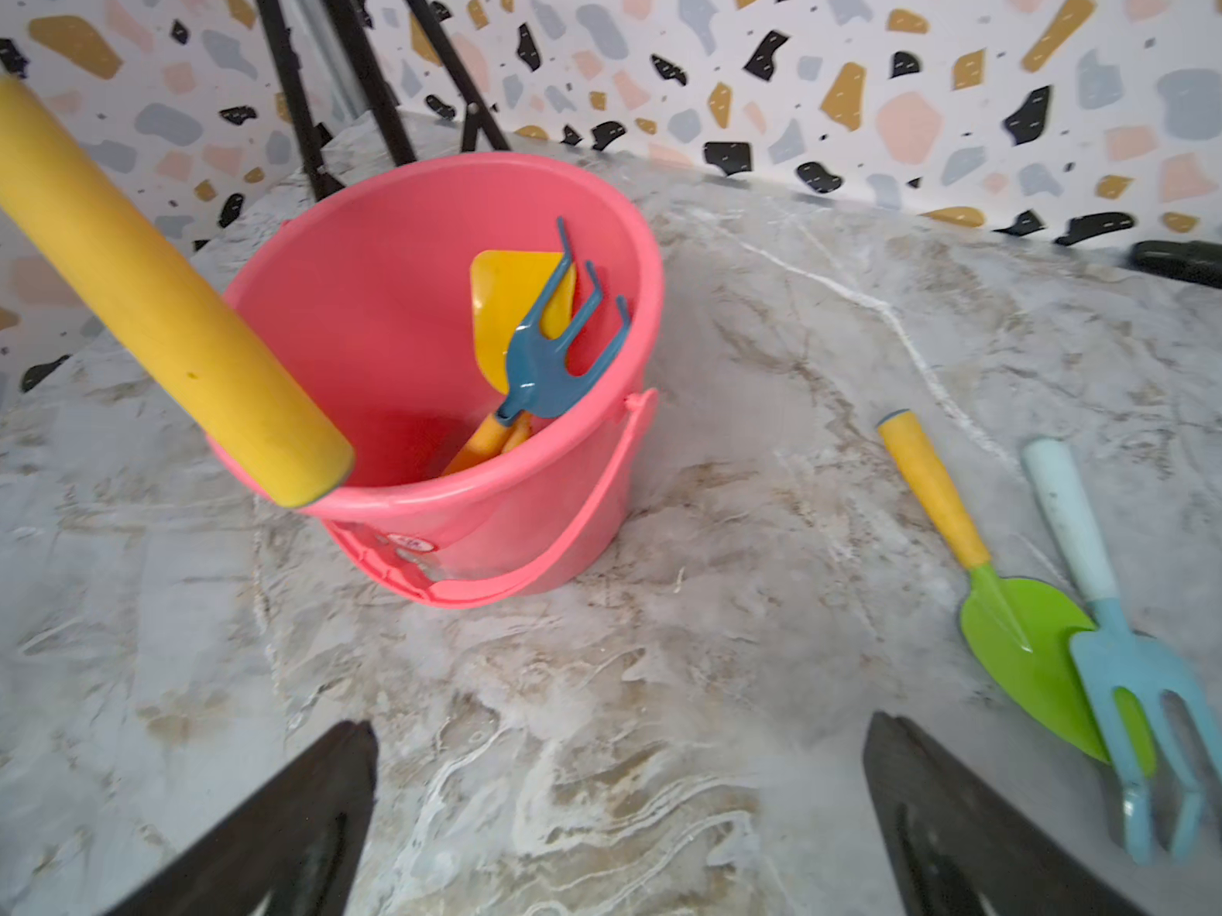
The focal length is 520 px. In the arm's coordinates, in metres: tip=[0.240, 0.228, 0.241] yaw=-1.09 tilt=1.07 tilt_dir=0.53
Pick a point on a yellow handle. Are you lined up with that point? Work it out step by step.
Yellow handle: at (902, 433)
Where the gripper would land if lowered straight down: (669, 807)
Error right in the image ≈ 0.162 m
Error up in the image ≈ 0.190 m
Image right, in the arm's axes = (cos(yaw), sin(yaw)) = (cos(-1.09), sin(-1.09)) = (0.462, -0.887)
Image up, in the arm's axes = (-sin(yaw), cos(yaw)) = (0.887, 0.462)
Move = error right * image right + error up * image up = 0.162 * (0.462, -0.887) + 0.190 * (0.887, 0.462) = (0.243, -0.056) m
Target = tip + move = (0.240, 0.228) + (0.243, -0.056) = (0.483, 0.172) m
Distance to move = sqrt(0.243^2 + (-0.056)^2) = 0.249 m
Lined up (within 0.02 m)? 0.249 >= 0.02, so no
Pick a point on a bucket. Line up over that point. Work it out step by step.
Bucket: at (355, 291)
Where the gripper would land if lowered straight down: (669, 807)
Error right in the image ≈ -0.165 m
Error up in the image ≈ 0.226 m
Image right, in the arm's axes = (cos(yaw), sin(yaw)) = (cos(-1.09), sin(-1.09)) = (0.462, -0.887)
Image up, in the arm's axes = (-sin(yaw), cos(yaw)) = (0.887, 0.462)
Move = error right * image right + error up * image up = -0.165 * (0.462, -0.887) + 0.226 * (0.887, 0.462) = (0.124, 0.251) m
Target = tip + move = (0.240, 0.228) + (0.124, 0.251) = (0.364, 0.479) m
Distance to move = sqrt(0.124^2 + 0.251^2) = 0.280 m
Already lined up (within 0.02 m)? 0.280 >= 0.02, so no
